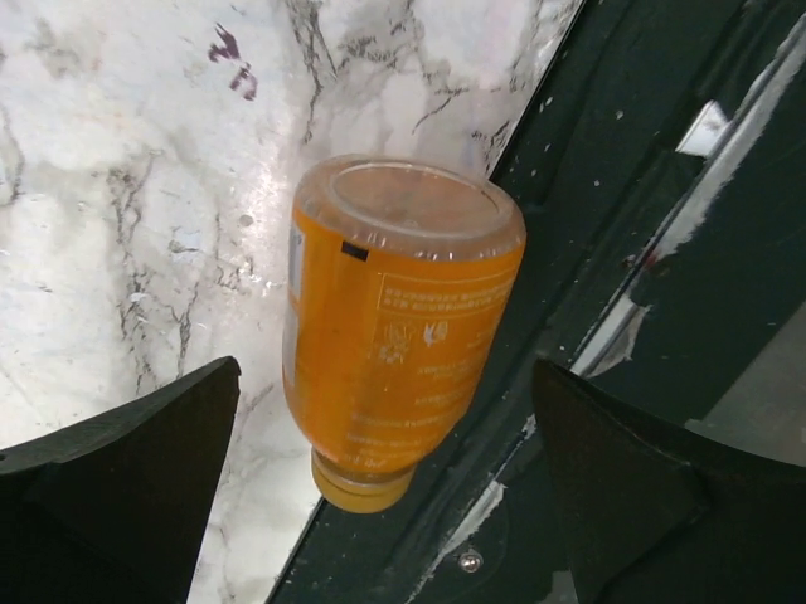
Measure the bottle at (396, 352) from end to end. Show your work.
Real size ≈ 12.0 cm
Endpoints: (382, 508), (414, 164)
Apparent size = √((414 - 382)² + (508 - 164)²) = 345 px
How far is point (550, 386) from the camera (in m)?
0.129
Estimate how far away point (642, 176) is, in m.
0.164
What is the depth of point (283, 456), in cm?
21.7
